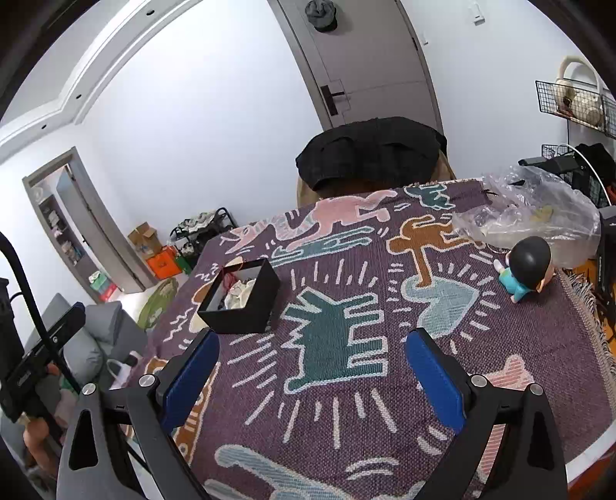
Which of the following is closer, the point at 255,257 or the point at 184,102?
the point at 255,257

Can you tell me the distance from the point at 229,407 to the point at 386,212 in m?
0.47

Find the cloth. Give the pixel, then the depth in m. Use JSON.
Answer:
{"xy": [385, 346], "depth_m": 0.264}

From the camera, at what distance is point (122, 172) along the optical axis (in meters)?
1.74

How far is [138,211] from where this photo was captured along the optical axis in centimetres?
204.8

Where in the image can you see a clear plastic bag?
[528, 219]

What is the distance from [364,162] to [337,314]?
1.781 ft

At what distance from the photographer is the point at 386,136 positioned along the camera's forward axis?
63.3cm

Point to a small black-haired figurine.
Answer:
(526, 267)

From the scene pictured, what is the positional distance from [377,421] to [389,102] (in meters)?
1.78

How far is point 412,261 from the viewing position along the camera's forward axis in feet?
1.17

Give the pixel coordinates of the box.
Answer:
[241,304]

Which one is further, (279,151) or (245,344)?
(279,151)

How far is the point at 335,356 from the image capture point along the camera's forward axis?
27.8cm

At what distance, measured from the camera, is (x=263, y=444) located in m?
0.21

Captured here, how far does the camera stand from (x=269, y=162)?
1.71 meters

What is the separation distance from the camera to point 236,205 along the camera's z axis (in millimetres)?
1968

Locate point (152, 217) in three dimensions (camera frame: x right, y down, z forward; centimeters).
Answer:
(-171.0, -51.1, 209.0)

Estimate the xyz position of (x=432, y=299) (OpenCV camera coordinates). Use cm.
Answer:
(16.3, 4.7, 28.8)

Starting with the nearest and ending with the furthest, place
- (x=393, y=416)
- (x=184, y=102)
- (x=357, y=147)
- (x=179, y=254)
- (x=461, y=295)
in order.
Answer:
(x=393, y=416) < (x=461, y=295) < (x=357, y=147) < (x=184, y=102) < (x=179, y=254)

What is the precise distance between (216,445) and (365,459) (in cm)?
18.2
